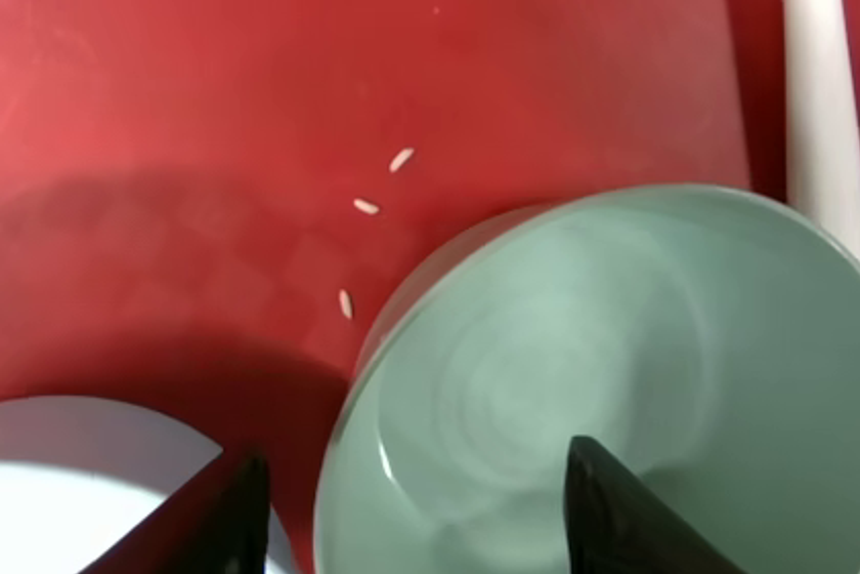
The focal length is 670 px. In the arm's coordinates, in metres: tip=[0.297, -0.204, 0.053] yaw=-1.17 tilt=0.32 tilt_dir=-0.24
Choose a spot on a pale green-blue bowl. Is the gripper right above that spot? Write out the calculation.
Pale green-blue bowl: pixel (648, 376)
Spot straight below the gripper: (369, 334)
Offset right in the picture ≈ 0.070 m
Offset up in the picture ≈ -0.014 m
Picture right, in the arm's axes = (cos(yaw), sin(yaw)) = (cos(-1.17), sin(-1.17)) = (0.390, -0.921)
Picture up, in the arm's axes = (-sin(yaw), cos(yaw)) = (0.921, 0.390)
Move = offset right * picture right + offset up * picture up = 0.070 * (0.390, -0.921) + (-0.014) * (0.921, 0.390) = (0.014, -0.070) m
Target = tip + move = (0.297, -0.204) + (0.014, -0.070) = (0.311, -0.274) m
Distance to move = sqrt(0.014^2 + (-0.070)^2) = 0.071 m
Lined up (within 0.02 m)? 0.071 >= 0.02, so no
